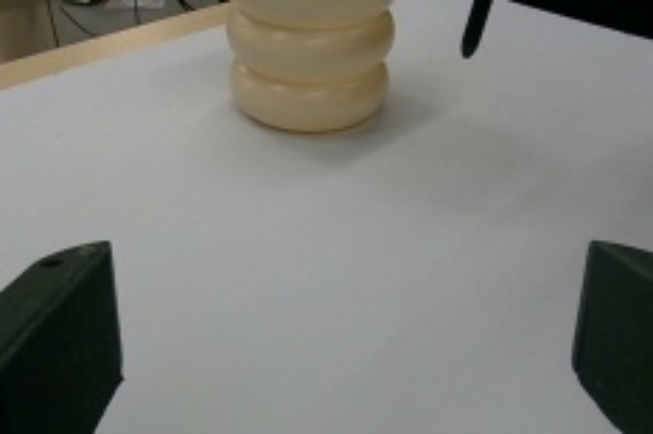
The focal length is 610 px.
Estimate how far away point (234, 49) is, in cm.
35.8
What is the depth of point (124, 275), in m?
0.273
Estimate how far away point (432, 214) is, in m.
0.314
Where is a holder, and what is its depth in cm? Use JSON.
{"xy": [312, 29], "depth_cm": 33.2}
